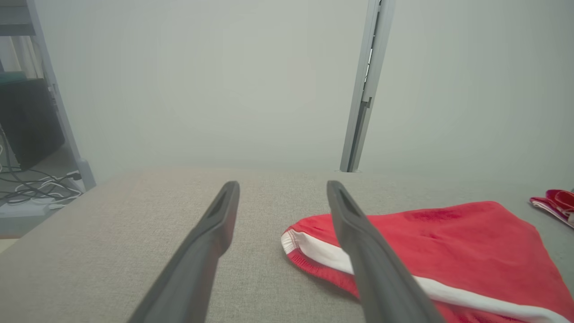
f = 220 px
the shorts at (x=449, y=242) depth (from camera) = 22.7 cm.
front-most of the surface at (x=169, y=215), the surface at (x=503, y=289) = The surface at (x=503, y=289).
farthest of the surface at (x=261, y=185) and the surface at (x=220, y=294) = The surface at (x=261, y=185).
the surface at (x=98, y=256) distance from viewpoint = 25.2 cm.
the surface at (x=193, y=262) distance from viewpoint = 6.3 cm.
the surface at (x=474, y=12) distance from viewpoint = 58.9 cm.
